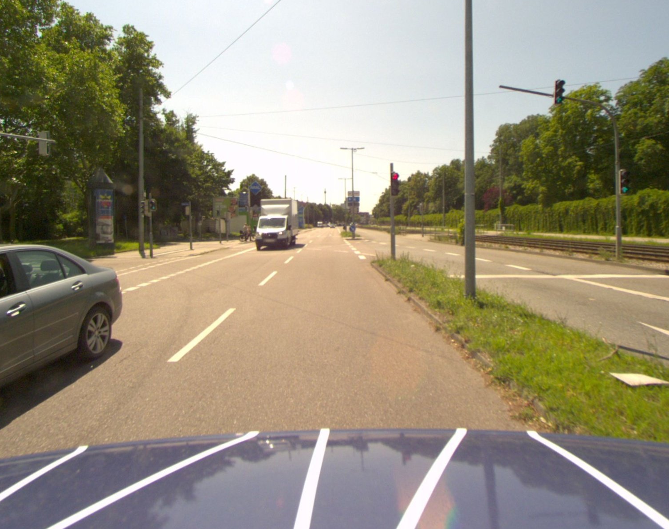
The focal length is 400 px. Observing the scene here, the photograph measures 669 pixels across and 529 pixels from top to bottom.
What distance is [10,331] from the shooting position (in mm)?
3607

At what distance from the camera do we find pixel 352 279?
12.1 metres

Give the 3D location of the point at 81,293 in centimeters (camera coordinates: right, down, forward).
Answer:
(-292, 32, 462)

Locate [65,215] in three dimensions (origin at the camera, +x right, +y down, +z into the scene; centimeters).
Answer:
(-3744, -693, 5475)

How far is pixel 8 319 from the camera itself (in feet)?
11.9

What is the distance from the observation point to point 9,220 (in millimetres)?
50384

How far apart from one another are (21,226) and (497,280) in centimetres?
5903

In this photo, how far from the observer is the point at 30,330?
12.4ft

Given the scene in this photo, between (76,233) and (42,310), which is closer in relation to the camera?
(42,310)

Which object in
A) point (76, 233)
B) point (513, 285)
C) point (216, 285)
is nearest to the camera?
point (513, 285)

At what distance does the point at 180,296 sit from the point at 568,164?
137ft

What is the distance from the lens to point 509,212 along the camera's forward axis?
49.4m

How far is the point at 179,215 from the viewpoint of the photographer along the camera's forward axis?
1888 inches

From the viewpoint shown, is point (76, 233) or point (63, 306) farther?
point (76, 233)

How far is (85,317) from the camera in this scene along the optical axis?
4629mm

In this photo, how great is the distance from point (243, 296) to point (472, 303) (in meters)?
5.35

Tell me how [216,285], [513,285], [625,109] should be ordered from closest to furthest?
[513,285]
[216,285]
[625,109]

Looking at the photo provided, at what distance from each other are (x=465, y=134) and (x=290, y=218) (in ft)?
71.5

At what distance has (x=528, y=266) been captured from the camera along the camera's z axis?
1503 cm

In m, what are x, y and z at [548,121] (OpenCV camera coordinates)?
(23.78, -16.09, 44.46)

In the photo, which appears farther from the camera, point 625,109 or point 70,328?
point 625,109

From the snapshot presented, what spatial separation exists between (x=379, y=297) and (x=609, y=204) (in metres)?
31.5

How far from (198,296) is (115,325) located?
4.43 meters
